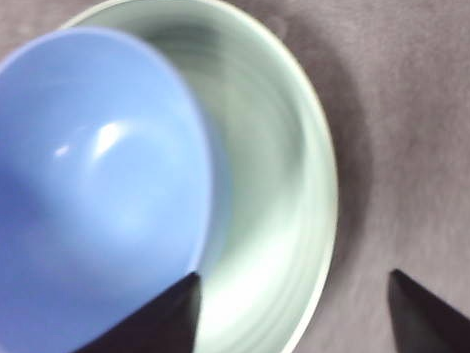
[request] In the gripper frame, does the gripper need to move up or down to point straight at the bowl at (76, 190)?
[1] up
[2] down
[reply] [2]
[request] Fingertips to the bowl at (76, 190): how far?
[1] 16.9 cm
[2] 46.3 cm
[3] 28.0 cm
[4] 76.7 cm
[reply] [1]
